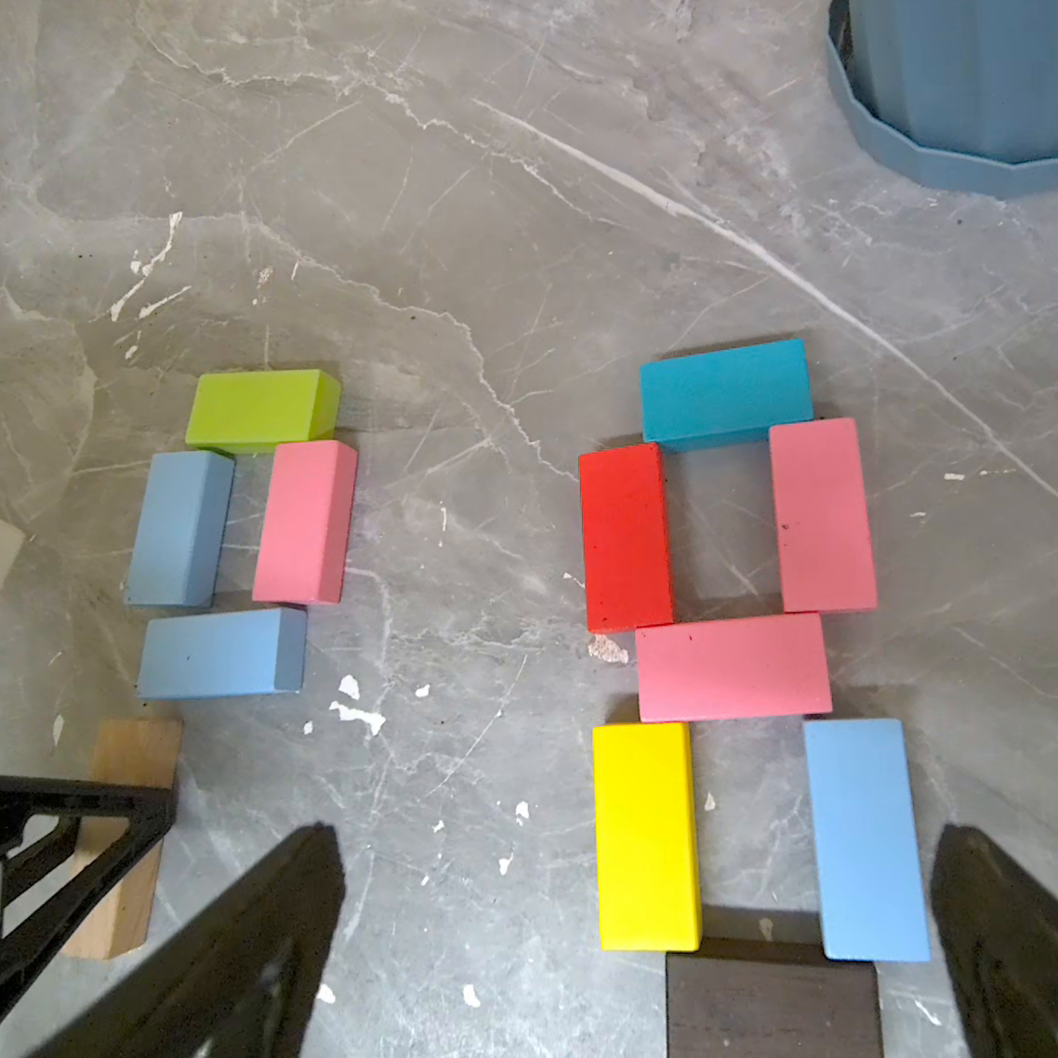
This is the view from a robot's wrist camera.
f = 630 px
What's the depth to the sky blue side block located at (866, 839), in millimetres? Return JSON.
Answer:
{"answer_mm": 181}
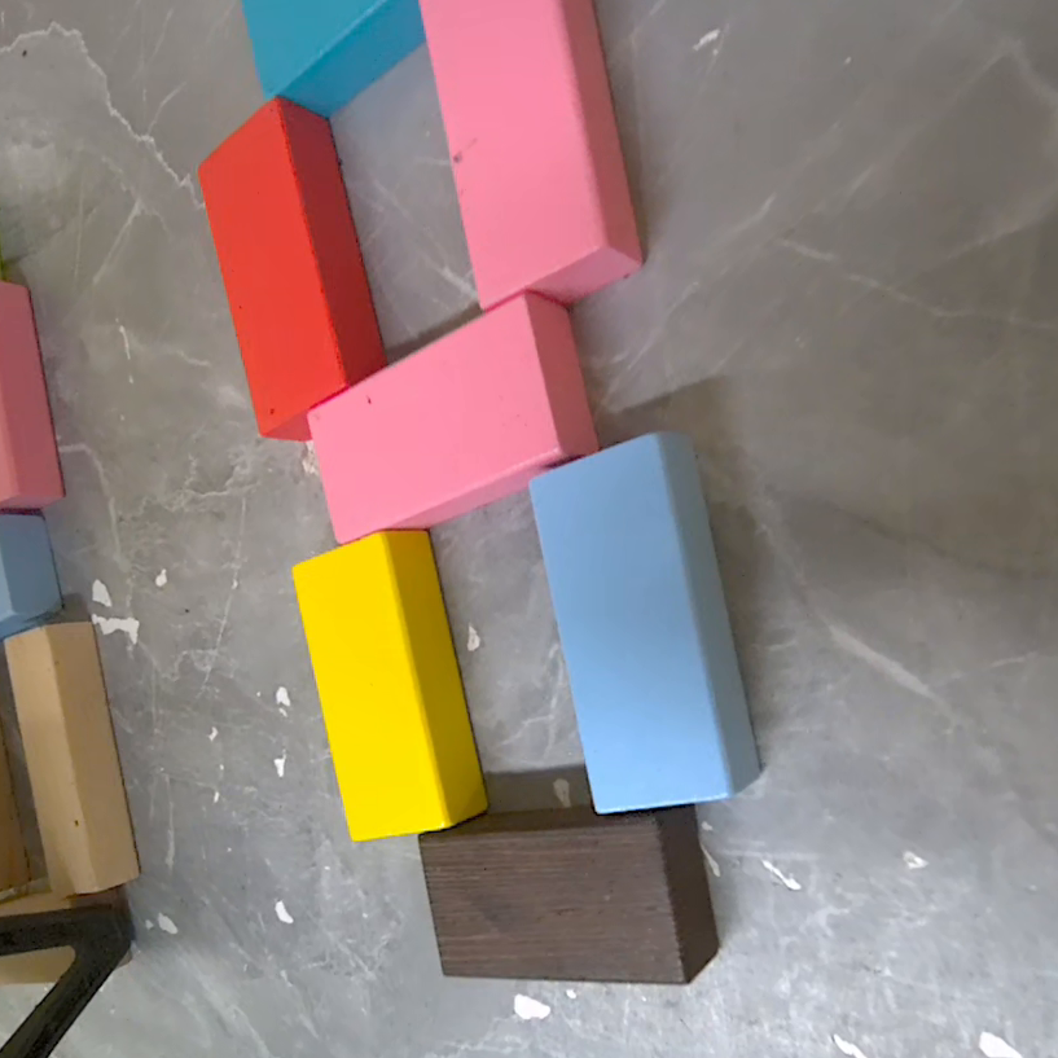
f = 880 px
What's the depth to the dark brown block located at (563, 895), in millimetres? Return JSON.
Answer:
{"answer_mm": 170}
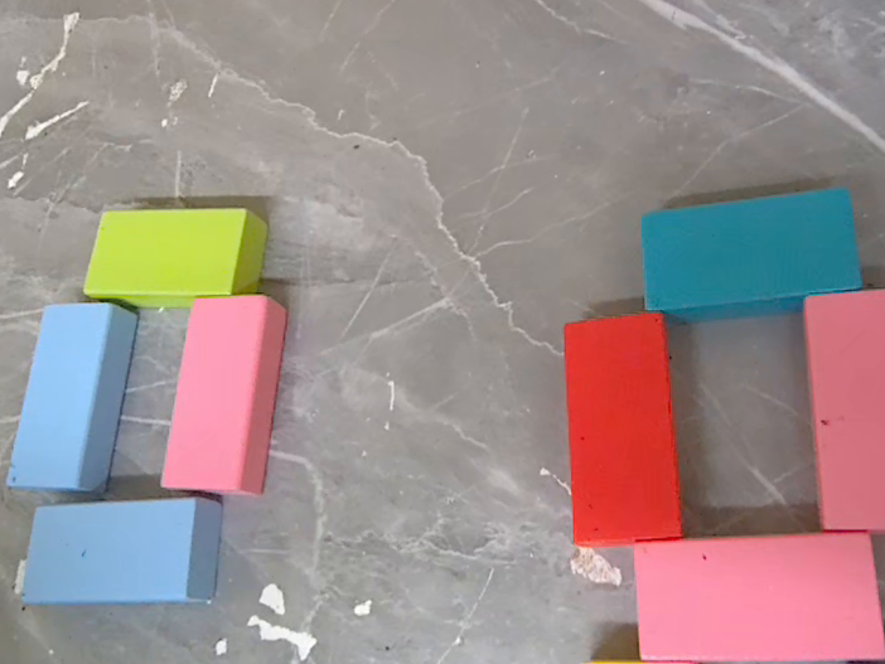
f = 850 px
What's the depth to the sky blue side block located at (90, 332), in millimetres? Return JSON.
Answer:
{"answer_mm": 293}
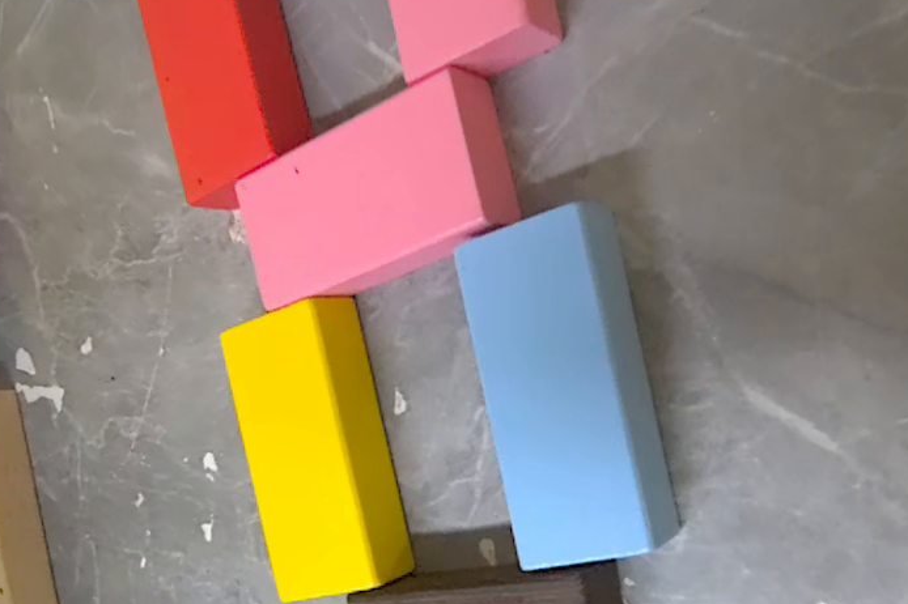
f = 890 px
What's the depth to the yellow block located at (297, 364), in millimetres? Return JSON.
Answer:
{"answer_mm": 192}
